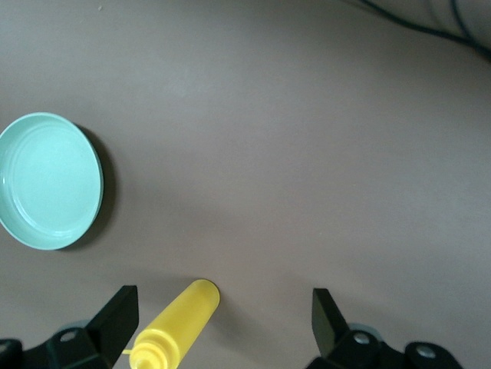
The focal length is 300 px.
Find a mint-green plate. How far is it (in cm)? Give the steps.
Pixel: (50, 165)
Edge pixels: (51, 114), (51, 249)
Apparent size = 249 - 114 = 135 px
Physical size ≈ 19.7 cm
Distance = focal length · physical size / apparent size = 300 · 19.7 / 135 = 43.8 cm
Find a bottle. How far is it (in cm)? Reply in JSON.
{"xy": [163, 344], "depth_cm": 26.9}
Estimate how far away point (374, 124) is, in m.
0.353
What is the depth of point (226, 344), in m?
0.405
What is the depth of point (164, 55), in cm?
40.7
